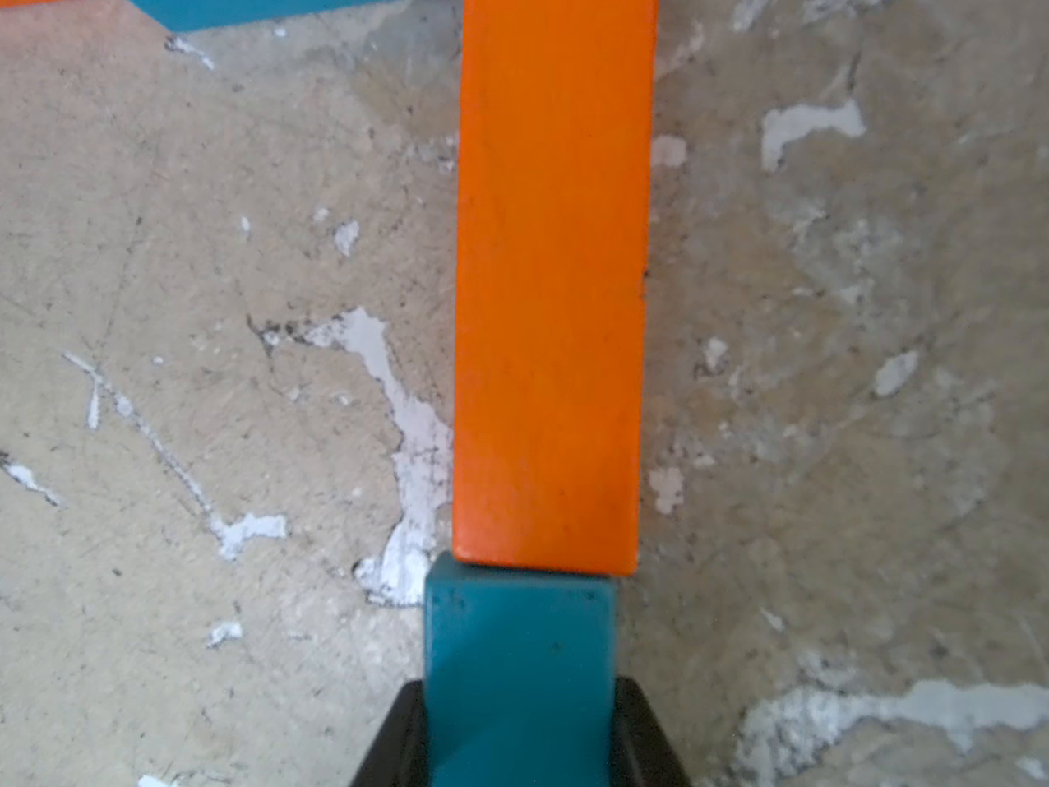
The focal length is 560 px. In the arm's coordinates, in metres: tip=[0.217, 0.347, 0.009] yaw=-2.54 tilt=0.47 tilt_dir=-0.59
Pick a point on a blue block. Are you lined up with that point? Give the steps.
Blue block: at (519, 629)
Spot straight below the gripper: (515, 713)
Gap right in the picture ≈ 0.003 m
Gap up in the picture ≈ 0.019 m
Picture right, in the arm's axes = (cos(yaw), sin(yaw)) = (cos(-2.54), sin(-2.54)) = (-0.824, -0.566)
Picture up, in the arm's axes = (-sin(yaw), cos(yaw)) = (0.566, -0.824)
Move = gap right * picture right + gap up * picture up = 0.003 * (-0.824, -0.566) + 0.019 * (0.566, -0.824) = (0.008, -0.017) m
Goal = tip + move = (0.217, 0.347) + (0.008, -0.017) = (0.225, 0.330) m
Distance to move = sqrt(0.008^2 + (-0.017)^2) = 0.019 m
Lined up (within 0.02 m)? 0.019 < 0.02, so yes
